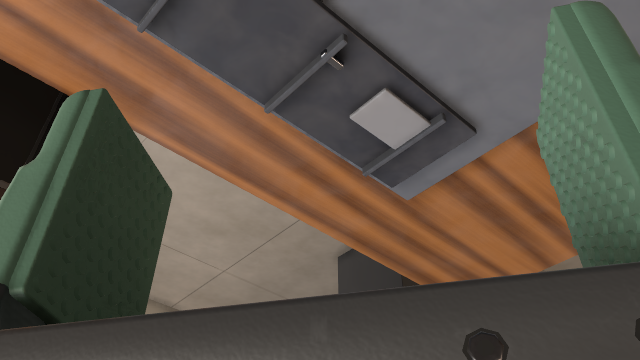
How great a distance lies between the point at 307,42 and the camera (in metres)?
0.49

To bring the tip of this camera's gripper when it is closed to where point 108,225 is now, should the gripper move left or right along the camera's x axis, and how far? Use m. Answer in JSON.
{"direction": "left", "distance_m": 0.047}

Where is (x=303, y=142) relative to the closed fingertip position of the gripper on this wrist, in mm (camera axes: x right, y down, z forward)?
(-21, -26, 487)

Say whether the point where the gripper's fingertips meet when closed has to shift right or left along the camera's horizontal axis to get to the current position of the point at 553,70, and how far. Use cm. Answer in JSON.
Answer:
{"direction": "right", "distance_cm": 4.4}

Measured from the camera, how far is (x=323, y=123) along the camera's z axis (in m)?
0.57

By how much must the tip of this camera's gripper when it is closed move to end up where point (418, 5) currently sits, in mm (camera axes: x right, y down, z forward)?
(82, -134, 346)

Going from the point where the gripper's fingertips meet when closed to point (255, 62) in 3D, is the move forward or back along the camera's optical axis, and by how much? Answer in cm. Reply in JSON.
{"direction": "forward", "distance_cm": 38.1}

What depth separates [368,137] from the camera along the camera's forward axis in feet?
1.91

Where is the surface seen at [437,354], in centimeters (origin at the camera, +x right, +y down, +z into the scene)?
(1.3, 1.9, 6.1)

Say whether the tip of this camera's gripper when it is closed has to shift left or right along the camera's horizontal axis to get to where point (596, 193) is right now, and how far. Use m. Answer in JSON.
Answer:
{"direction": "right", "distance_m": 0.045}

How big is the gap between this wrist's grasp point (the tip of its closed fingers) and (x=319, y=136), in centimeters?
45.3

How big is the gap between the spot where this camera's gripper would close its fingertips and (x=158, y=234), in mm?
53

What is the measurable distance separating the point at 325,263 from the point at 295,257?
0.12 metres

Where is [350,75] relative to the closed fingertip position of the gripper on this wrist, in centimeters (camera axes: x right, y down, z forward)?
(2.6, -8.3, 39.2)

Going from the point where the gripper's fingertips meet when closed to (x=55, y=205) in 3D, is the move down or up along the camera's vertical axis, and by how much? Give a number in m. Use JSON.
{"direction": "down", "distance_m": 0.020}

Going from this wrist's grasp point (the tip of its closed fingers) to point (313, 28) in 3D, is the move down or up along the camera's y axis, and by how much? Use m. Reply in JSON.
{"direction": "up", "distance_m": 0.116}

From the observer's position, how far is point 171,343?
6.9cm

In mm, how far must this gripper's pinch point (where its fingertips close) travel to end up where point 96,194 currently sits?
54

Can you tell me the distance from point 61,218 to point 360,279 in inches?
74.96

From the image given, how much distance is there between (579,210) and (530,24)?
0.43 m
